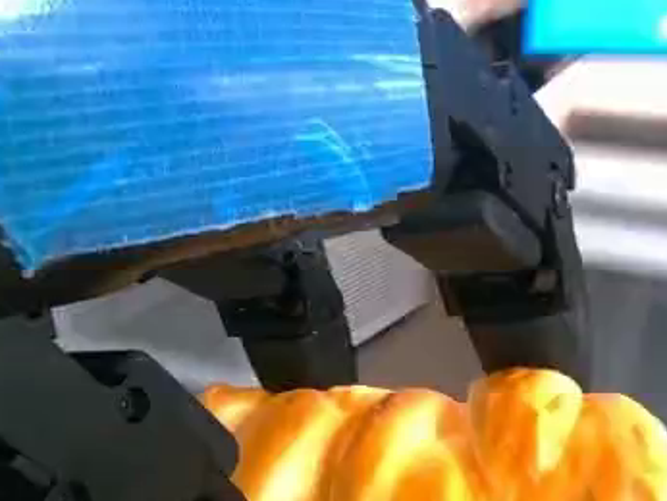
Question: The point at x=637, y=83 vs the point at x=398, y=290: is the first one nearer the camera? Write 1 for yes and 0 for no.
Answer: 1

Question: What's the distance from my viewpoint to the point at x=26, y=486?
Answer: 0.076 m

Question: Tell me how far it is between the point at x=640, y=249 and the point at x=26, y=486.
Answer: 1.003 m

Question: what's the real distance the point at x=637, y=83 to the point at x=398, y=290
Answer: 1.041 m

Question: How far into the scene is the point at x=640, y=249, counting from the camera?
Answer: 0.976 m

